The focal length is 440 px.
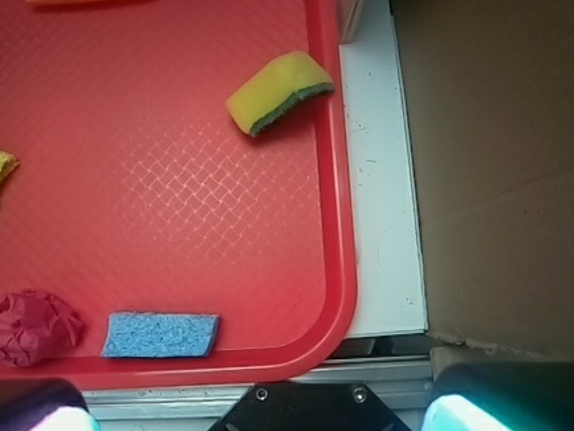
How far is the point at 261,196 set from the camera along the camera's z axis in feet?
1.000

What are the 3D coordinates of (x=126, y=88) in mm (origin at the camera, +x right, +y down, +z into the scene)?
(-113, -91, 305)

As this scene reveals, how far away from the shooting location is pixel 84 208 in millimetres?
290

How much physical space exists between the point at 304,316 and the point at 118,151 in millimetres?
171

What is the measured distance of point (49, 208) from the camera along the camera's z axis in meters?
0.287

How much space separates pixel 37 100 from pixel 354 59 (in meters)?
0.228

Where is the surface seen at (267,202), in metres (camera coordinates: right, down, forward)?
(-0.013, -0.009, 0.305)

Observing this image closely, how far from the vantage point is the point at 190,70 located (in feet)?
1.022

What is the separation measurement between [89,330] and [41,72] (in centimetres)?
18.8

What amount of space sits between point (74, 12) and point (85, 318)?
0.222 m

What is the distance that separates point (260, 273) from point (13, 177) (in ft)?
0.610

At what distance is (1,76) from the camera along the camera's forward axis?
0.298 meters

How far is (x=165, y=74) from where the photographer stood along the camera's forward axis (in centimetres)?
30.9

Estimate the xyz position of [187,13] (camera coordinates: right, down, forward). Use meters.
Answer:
(-0.071, -0.146, 0.317)

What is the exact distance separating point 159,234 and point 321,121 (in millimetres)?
135

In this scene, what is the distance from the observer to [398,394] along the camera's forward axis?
0.294 m

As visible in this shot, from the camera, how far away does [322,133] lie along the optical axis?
0.307 metres

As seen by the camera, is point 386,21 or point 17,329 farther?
point 386,21

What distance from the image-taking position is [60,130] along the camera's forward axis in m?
0.296
